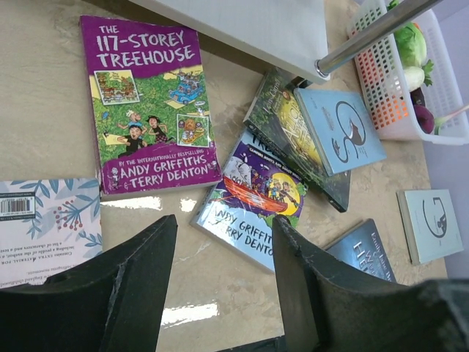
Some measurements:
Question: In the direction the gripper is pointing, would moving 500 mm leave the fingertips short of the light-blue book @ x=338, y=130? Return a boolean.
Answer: False

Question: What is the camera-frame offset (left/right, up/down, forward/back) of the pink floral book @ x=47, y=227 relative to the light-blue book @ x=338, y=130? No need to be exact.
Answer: Left 330 mm, down 122 mm and back 242 mm.

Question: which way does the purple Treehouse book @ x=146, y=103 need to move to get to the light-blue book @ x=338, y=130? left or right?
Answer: Right.

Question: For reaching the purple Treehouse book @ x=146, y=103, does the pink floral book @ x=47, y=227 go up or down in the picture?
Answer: Up.

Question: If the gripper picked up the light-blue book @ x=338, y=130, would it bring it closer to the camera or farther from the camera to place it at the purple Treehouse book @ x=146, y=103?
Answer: Closer.

